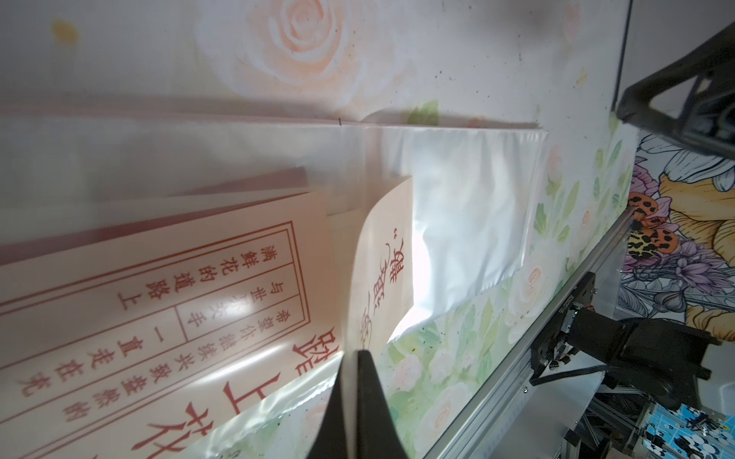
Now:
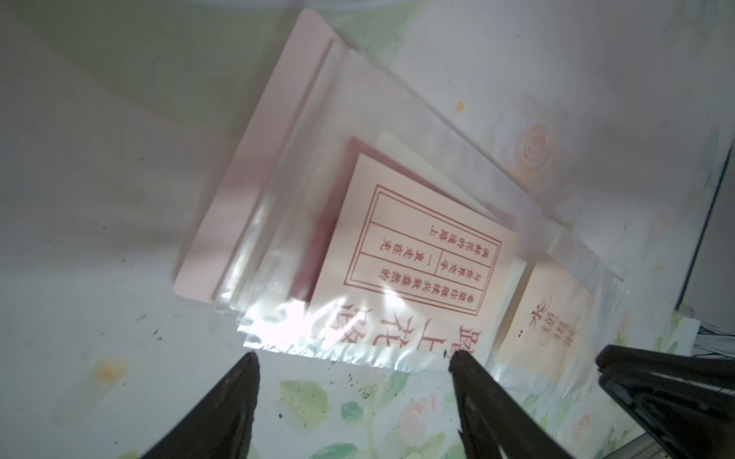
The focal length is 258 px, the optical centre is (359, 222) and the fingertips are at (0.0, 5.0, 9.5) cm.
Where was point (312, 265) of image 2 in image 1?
out of view
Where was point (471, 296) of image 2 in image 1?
[283, 312]
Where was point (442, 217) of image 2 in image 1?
[134, 269]
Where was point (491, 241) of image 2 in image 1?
[269, 232]
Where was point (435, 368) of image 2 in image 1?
[297, 393]
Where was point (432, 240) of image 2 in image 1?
[140, 310]
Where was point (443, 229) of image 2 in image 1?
[149, 283]
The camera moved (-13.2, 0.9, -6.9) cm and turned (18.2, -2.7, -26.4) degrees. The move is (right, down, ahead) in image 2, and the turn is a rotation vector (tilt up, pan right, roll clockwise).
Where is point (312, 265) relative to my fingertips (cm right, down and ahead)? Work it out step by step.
Match in image 1: out of view, so can't triangulate
Estimated depth ≈ 14.4 cm
Right of the camera = (x − centre x) × depth / focal length = (312 − 359) × 14.4 / 258 = -2.6 cm
Down from the camera = (y − centre y) × depth / focal length = (265 − 222) × 14.4 / 258 = 2.4 cm
From the fingertips = (right, down, depth) − fingertips = (-2.6, 2.4, 14.4) − (0.0, 5.0, 9.5) = (-2.6, -2.6, 4.9) cm
Would closing now pinch that exact spot? no
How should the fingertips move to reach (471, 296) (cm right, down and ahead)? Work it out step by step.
Match in image 1: (283, 312)
Lens distortion: small
With the camera's turn undone = (283, 312) rotated by (-18.2, 2.7, 26.4) degrees = (229, 363)
Parallax in x = 229 − 471 = -242 px
Pixels from centre = 229 − 359 = -130 px
Depth = (focal length × move right − pixels from centre × move ahead) / parallax = (258 × (-13.2) − (-130) × (-6.9)) / (-242) = (-3405.6 − 897) / (-242) = -4302.6 / (-242) = 17.8 cm
Right of the camera ≈ 7.7 cm
Down from the camera ≈ 4.8 cm
From the fingertips = (right, down, depth) − fingertips = (7.7, 4.8, 17.8) − (0.0, 5.0, 9.5) = (7.7, -0.2, 8.3) cm
Would closing now pinch that exact spot? no
